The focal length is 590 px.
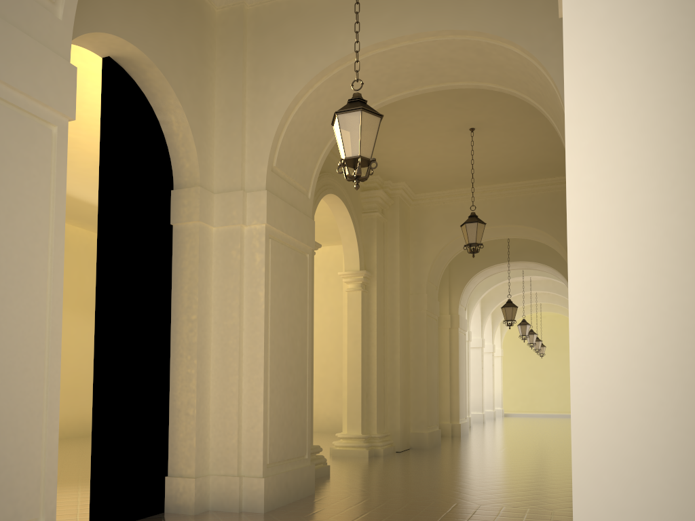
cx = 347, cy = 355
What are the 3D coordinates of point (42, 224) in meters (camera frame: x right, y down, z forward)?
(-2.23, -0.95, 4.34)

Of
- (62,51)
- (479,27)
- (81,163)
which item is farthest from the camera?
(81,163)

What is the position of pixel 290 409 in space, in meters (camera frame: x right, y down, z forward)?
(-0.77, 0.73, 8.02)

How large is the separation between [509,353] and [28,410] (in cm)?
3865

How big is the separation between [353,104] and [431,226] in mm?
10461

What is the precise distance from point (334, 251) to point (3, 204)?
17612 millimetres

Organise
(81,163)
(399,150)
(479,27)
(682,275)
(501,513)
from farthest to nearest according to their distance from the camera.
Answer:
(81,163) → (399,150) → (501,513) → (479,27) → (682,275)

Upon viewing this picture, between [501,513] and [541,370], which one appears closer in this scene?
[501,513]

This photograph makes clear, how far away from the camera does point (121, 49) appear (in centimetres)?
638

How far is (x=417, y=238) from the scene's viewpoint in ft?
51.1

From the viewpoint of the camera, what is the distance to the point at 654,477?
176cm

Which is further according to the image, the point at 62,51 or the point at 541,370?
the point at 541,370

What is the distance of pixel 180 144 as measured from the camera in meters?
7.36

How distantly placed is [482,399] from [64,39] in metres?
25.4

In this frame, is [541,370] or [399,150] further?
[541,370]

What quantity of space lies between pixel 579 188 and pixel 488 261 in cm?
1805

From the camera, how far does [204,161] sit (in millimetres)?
7480

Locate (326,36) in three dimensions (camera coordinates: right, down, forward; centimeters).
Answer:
(-26, -393, 731)

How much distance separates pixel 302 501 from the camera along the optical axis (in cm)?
796

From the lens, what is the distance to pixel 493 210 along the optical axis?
48.9ft

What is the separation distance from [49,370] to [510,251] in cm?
1686

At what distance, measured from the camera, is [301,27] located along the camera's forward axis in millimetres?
7445

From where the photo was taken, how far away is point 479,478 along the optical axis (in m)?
10.1
